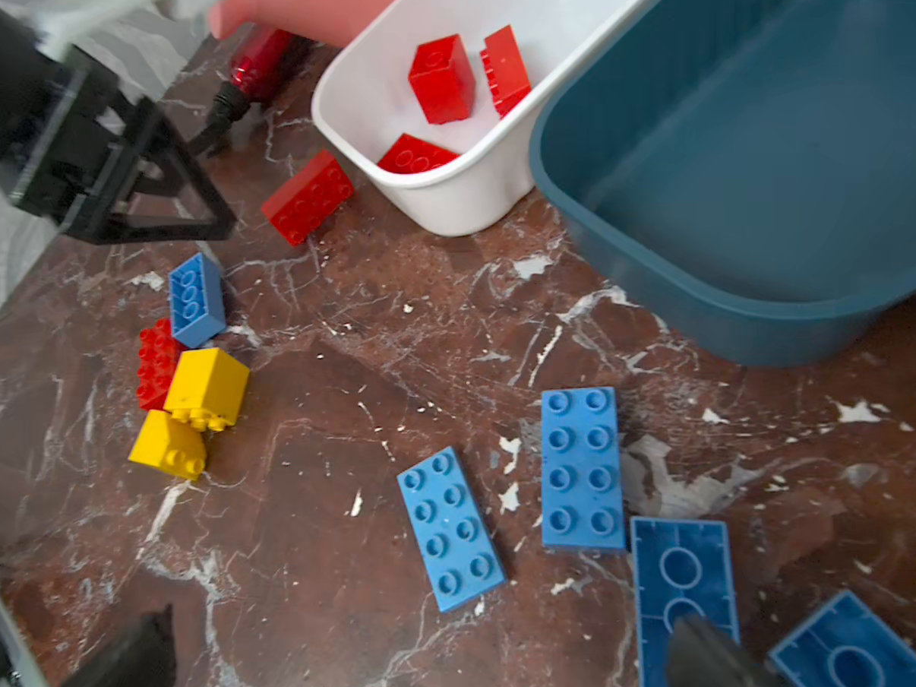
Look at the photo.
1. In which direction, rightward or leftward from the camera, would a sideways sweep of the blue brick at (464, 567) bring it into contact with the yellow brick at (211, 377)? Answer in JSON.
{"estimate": "leftward"}
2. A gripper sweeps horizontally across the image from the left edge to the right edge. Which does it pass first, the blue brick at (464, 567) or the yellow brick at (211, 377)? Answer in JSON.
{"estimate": "the yellow brick"}
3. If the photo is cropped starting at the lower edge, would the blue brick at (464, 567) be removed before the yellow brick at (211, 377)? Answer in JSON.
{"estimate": "yes"}
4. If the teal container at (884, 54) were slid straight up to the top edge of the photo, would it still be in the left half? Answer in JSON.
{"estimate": "no"}
